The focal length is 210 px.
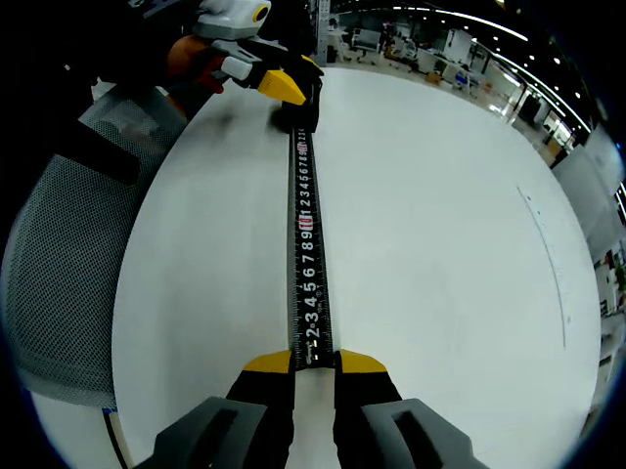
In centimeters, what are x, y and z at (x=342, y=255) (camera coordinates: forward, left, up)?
(15.6, -2.0, -0.6)

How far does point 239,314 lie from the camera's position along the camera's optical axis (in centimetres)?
13.6

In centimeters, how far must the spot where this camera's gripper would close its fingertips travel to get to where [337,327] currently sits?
1.6

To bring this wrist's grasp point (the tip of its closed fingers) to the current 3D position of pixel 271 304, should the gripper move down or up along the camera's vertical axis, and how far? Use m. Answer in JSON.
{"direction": "up", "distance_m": 0.022}

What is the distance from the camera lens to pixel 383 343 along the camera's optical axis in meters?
0.13

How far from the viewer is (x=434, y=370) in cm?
11.9

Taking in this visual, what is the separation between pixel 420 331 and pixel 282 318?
10.2 centimetres

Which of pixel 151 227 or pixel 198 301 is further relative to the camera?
pixel 151 227

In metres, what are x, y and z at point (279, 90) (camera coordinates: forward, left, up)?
(0.159, 0.036, 0.156)

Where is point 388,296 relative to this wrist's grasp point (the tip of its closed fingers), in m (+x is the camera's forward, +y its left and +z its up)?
(0.018, -0.050, 0.026)

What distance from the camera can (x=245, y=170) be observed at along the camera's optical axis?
19.2 centimetres

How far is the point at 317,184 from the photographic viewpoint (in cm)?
17.6

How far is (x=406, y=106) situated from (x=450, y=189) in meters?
0.19

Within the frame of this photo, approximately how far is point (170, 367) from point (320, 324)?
0.13 m

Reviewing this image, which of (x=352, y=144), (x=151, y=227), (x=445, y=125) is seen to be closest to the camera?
(x=151, y=227)

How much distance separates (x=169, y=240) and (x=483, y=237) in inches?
12.35

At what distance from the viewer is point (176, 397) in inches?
4.05

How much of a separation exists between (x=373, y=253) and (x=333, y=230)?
3.7 centimetres

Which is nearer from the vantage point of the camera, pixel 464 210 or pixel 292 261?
pixel 292 261

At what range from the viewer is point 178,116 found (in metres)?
0.26

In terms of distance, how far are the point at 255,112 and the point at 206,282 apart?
0.24m

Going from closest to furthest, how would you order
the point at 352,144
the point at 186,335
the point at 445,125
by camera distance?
the point at 186,335 → the point at 352,144 → the point at 445,125

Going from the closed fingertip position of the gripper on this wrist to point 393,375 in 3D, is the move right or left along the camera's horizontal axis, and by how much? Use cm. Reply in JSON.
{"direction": "right", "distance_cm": 5.1}

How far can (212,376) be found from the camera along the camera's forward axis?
0.377 feet

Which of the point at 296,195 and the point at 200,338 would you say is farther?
the point at 296,195

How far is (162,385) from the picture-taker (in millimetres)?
105

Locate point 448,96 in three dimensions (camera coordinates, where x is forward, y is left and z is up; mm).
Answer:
(333, -332, 381)
